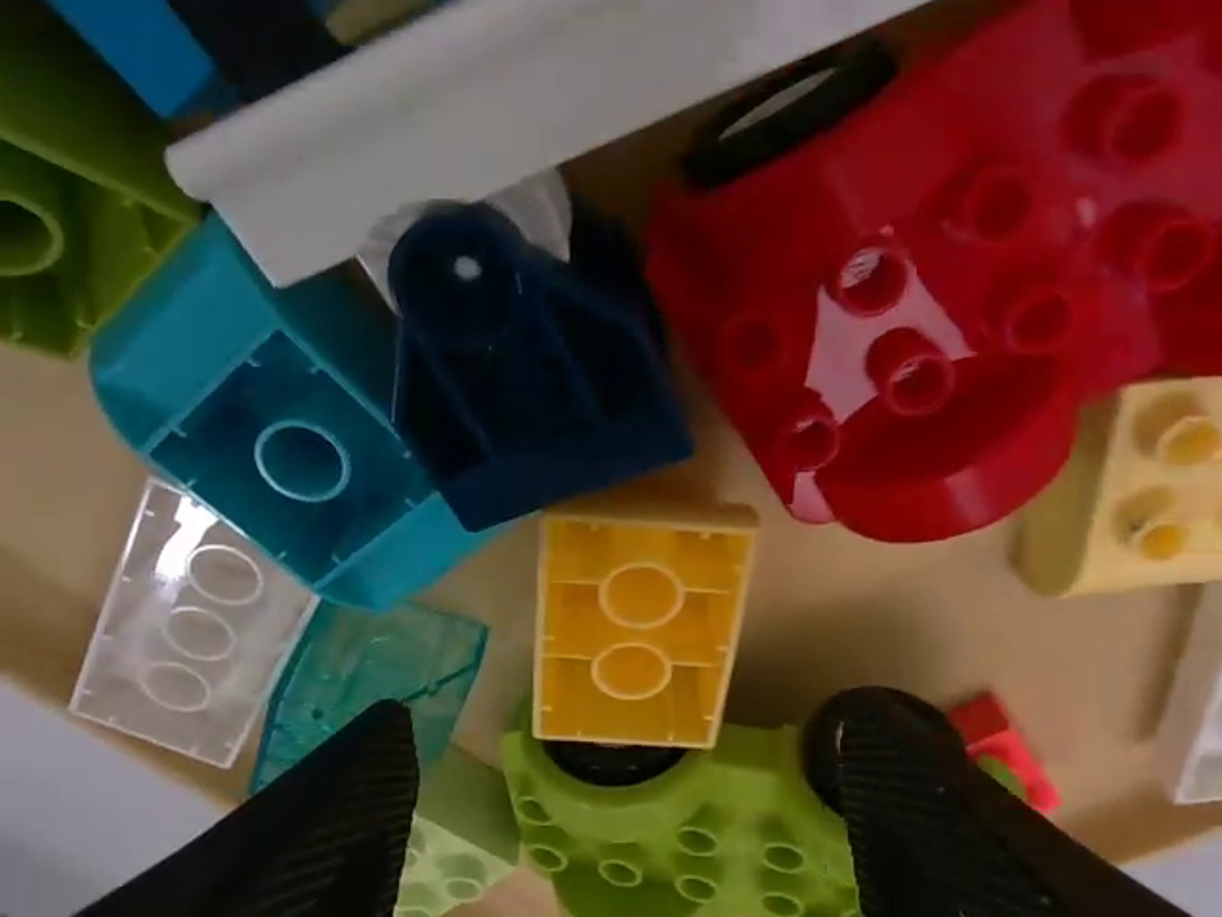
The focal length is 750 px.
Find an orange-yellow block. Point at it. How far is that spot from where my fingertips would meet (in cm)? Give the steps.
Where the fingertips would meet: at (631, 736), depth ~ 9.5 cm
Orange-yellow block: at (640, 627), depth ~ 12.1 cm
Forward = object depth - fingertip depth = 12.1 - 9.5 = 2.6 cm
Right of the fingertips ~ 0.2 cm
Down from the fingertips ~ -0.8 cm
Distance = sqrt(forward**2 + right**2 + down**2) = sqrt(2.6**2 + 0.2**2 + (-0.8)**2) = 2.7 cm
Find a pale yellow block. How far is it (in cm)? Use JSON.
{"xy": [1146, 488], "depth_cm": 11.0}
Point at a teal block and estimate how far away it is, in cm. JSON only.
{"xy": [289, 449], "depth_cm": 10.2}
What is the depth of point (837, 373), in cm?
9.9
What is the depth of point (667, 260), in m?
0.097
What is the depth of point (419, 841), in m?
0.151
